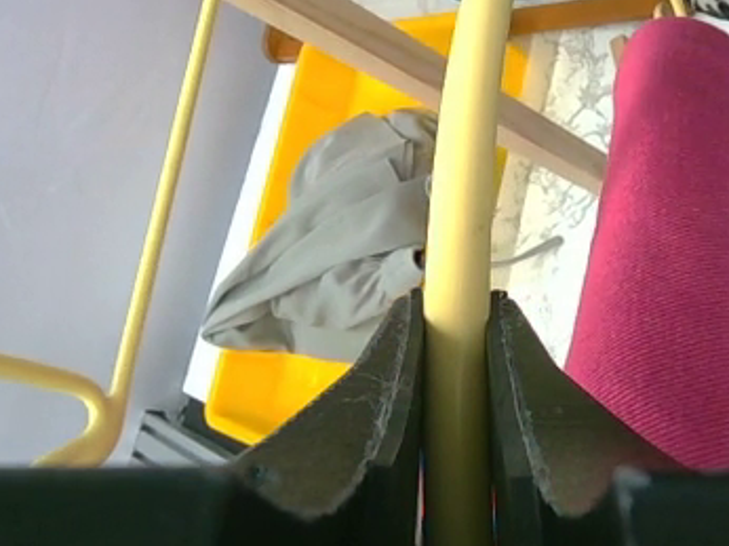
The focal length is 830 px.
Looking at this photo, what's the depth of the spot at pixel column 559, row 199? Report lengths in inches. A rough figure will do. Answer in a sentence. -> Its depth is about 24 inches.
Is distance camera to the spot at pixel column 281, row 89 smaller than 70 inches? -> yes
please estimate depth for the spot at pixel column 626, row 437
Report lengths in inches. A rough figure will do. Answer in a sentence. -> It's 3 inches away.
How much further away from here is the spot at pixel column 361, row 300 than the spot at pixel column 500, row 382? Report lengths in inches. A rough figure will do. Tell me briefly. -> Just about 20 inches.
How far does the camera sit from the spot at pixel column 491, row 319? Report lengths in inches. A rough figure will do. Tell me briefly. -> Depth: 5 inches.
